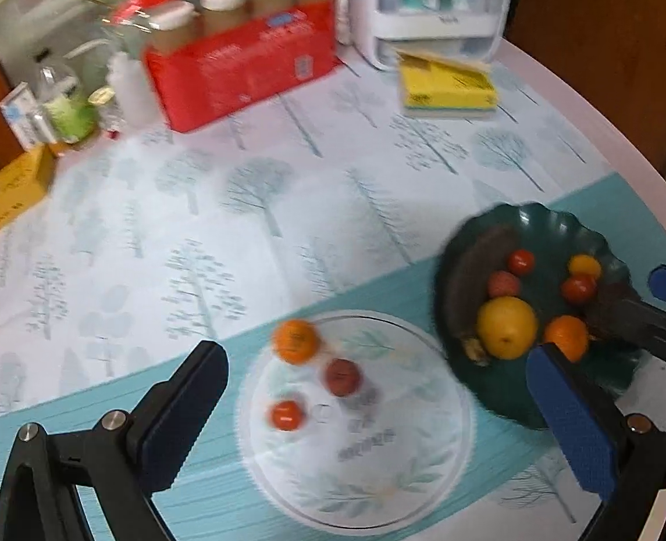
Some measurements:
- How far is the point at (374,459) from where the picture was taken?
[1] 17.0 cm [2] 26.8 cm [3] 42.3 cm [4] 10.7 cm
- 2
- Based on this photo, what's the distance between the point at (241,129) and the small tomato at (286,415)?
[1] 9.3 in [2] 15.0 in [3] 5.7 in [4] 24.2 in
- 2
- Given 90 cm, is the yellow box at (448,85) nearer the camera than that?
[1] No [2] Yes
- 2
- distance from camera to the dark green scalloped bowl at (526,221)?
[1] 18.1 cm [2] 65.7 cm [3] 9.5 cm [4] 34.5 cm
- 4
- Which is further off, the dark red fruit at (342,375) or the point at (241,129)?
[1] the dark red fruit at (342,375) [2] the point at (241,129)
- 2
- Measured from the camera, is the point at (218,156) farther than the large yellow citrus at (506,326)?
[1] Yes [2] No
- 1
